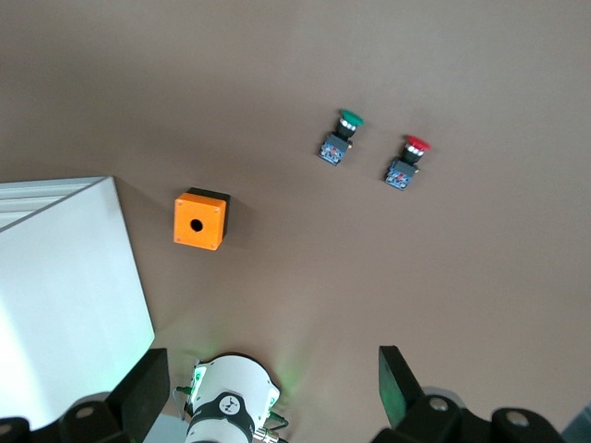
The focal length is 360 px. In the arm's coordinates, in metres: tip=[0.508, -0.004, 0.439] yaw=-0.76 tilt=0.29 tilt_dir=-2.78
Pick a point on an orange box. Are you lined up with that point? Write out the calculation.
Orange box: pixel (201, 209)
Spot straight below the gripper: (322, 158)
Offset right in the image ≈ -0.186 m
Offset up in the image ≈ -0.071 m
Image right, in the arm's axes = (cos(yaw), sin(yaw)) = (cos(-0.76), sin(-0.76)) = (0.725, -0.689)
Image up, in the arm's axes = (-sin(yaw), cos(yaw)) = (0.689, 0.725)
Move = offset right * image right + offset up * image up = -0.186 * (0.725, -0.689) + (-0.071) * (0.689, 0.725) = (-0.184, 0.077) m
Goal = tip + move = (0.508, -0.004) + (-0.184, 0.077) = (0.324, 0.073) m
Distance to move = sqrt((-0.184)^2 + 0.077^2) = 0.199 m
Lined up (within 0.02 m)? 0.199 >= 0.02, so no
